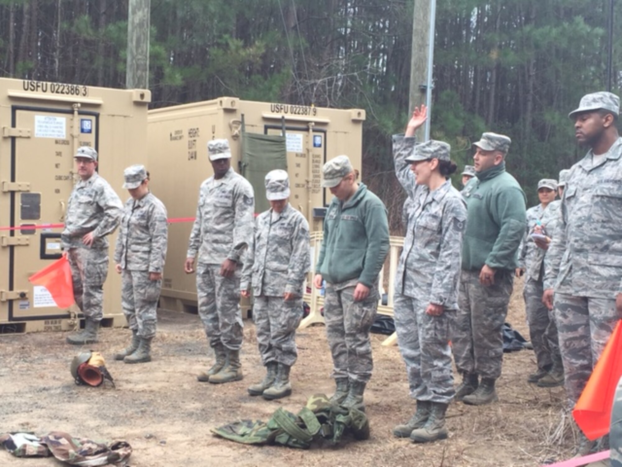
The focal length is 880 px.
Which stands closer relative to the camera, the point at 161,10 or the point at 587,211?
the point at 587,211

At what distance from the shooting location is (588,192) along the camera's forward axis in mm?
4980

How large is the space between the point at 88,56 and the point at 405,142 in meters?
11.8

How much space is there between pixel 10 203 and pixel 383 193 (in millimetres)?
11306

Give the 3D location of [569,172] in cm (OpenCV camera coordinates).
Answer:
(158, -37, 534)

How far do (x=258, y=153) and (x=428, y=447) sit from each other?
579cm

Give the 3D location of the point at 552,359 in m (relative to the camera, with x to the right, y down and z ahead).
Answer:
(2.18, 1.13, 7.91)

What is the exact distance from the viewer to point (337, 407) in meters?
5.77

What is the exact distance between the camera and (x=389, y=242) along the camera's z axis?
20.5ft

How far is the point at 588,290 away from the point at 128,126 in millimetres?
6558

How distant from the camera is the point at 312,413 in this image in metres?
5.70

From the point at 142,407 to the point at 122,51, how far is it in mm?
10160

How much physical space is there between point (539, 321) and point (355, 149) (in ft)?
14.9

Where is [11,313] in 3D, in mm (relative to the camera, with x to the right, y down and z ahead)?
(-3238, 864, 9453)

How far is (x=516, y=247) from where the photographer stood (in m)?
6.55

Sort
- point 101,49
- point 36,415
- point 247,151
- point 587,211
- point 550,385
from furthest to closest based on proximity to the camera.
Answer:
point 101,49 > point 247,151 > point 550,385 > point 36,415 > point 587,211

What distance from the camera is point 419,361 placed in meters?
5.78

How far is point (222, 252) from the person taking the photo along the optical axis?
739 cm

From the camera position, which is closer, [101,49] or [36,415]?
[36,415]

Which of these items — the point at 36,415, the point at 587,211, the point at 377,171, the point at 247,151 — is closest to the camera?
the point at 587,211

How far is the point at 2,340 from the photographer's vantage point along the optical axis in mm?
9242

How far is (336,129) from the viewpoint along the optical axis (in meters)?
11.5
